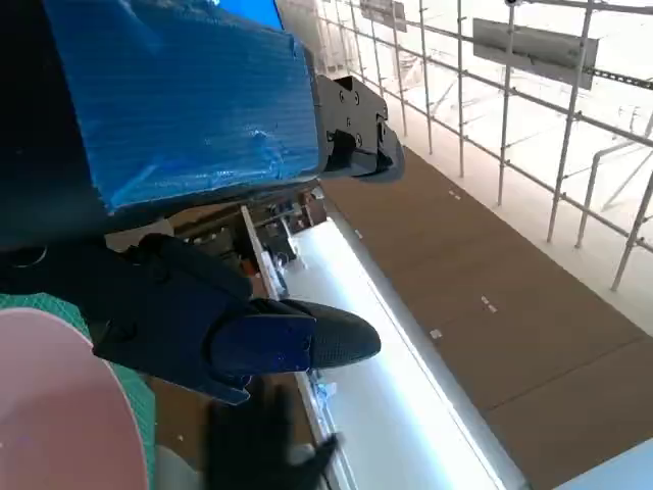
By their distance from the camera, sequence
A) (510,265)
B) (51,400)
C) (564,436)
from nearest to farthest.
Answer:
(51,400) < (564,436) < (510,265)

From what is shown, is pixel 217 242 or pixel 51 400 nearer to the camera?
pixel 51 400

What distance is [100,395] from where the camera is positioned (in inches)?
12.72

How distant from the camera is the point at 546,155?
2876 mm

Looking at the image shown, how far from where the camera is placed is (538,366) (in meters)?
1.92

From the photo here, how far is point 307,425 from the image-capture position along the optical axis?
1.85 meters

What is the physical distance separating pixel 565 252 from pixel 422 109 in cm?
207.6

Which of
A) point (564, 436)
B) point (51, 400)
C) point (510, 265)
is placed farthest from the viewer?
point (510, 265)

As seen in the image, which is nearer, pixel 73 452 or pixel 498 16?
pixel 73 452

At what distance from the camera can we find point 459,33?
3.31 metres

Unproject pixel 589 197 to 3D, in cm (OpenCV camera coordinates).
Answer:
(173.3, -32.8, 260.3)

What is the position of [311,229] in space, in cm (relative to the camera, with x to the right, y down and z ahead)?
(-11.5, -15.6, 341.9)

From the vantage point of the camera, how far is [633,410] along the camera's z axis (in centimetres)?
168.5

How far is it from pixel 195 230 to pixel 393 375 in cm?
191.9

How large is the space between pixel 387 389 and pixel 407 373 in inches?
6.03

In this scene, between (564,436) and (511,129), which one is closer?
(564,436)

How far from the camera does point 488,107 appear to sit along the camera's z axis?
3.28 metres

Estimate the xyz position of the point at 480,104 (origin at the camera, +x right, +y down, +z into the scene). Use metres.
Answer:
(1.306, -1.206, 3.358)

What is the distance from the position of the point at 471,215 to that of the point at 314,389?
1606 millimetres

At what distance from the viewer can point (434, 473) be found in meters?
1.90

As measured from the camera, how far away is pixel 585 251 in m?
2.60

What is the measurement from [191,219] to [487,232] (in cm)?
229.4

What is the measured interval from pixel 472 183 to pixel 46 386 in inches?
137.92
